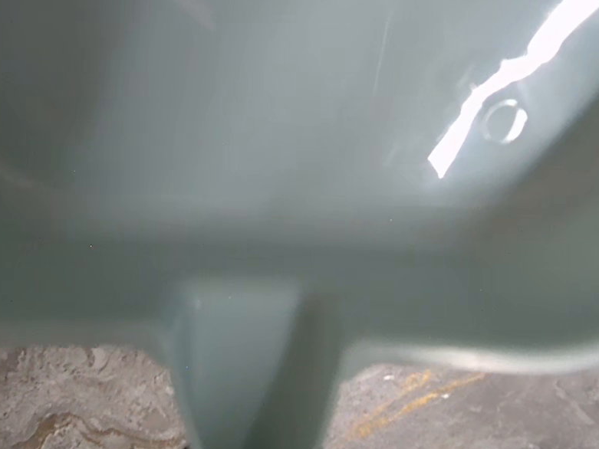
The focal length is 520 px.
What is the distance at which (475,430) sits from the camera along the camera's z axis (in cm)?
17.6

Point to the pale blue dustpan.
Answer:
(293,31)

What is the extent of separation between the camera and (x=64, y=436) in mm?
188

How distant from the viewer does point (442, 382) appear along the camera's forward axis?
170 millimetres

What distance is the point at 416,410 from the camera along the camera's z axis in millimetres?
174

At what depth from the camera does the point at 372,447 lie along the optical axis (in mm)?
181

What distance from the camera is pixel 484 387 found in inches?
6.69

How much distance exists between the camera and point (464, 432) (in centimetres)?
17.6
